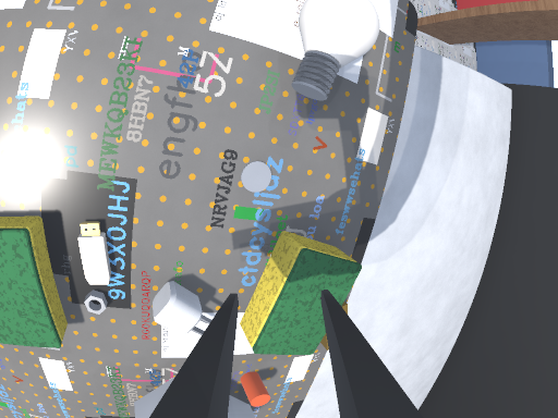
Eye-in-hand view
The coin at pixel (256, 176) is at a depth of 20.1 cm.
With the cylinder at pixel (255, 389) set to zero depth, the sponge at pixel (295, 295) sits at -4.2 cm.
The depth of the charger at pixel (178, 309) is 17.4 cm.
